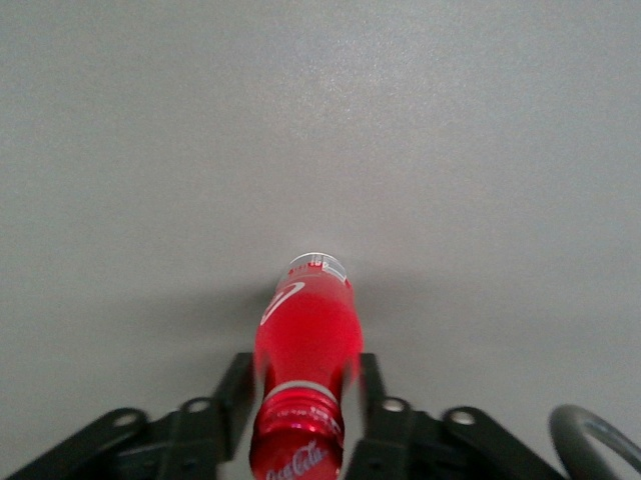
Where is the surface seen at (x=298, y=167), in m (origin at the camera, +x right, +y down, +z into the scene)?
(-0.018, -0.051, 0.271)

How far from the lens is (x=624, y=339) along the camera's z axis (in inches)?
11.52

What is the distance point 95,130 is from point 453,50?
25.2cm

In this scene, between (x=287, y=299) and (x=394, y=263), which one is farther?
(x=394, y=263)

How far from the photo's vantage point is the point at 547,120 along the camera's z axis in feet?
0.88

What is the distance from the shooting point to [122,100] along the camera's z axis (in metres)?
0.26

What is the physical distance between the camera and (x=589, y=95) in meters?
0.27

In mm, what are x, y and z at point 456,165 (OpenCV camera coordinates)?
(93, -53, 272)

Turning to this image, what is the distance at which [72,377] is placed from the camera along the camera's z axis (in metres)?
0.29

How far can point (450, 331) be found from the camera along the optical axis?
0.947 ft

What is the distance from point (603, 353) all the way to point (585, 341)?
1.8 centimetres

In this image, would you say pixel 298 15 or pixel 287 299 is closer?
pixel 287 299

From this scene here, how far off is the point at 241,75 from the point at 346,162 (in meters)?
0.09

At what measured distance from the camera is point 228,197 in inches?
10.72

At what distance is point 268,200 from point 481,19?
0.624ft

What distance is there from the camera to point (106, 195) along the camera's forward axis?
270mm

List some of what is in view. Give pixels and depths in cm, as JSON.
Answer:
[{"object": "bottle", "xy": [304, 325], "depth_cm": 15.5}]

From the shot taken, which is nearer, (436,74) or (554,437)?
(554,437)
